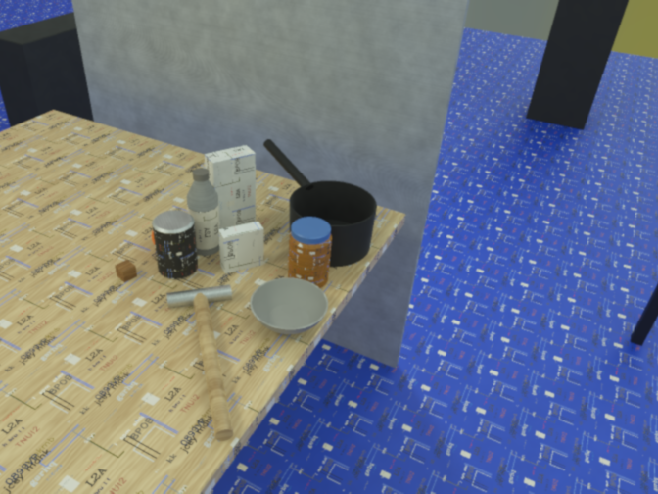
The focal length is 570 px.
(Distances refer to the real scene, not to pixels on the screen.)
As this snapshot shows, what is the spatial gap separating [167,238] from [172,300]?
0.108 metres

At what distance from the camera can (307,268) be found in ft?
3.291

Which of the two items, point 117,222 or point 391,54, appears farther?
point 391,54

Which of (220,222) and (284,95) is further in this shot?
(284,95)

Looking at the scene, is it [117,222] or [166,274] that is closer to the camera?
[166,274]

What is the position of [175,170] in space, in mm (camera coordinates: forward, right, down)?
(1375, -373, -187)

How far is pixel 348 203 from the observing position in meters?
1.202

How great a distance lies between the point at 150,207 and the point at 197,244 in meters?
0.214

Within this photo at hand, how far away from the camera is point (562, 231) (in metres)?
2.446

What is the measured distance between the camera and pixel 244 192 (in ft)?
3.698

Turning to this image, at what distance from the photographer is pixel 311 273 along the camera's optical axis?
3.318 feet

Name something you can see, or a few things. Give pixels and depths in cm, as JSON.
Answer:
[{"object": "pot", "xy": [332, 209], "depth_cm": 121.8}, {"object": "cube", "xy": [125, 271], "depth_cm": 101.1}, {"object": "box", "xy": [233, 184], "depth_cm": 110.2}]

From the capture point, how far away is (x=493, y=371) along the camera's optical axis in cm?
177.4

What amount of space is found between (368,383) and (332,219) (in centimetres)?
66.4

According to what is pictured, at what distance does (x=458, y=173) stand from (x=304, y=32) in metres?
1.636

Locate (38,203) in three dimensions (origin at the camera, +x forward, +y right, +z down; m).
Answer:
(1.217, -0.634, -0.095)

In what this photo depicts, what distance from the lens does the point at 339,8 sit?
49.78 inches

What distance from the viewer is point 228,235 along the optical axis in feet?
3.348
